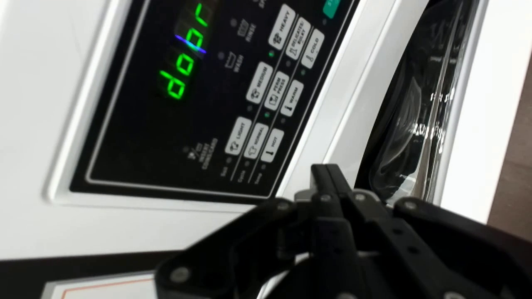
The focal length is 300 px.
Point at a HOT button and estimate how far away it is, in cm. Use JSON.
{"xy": [272, 145], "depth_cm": 20.9}
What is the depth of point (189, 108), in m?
0.160
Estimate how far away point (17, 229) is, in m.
0.130
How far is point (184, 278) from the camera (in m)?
0.084
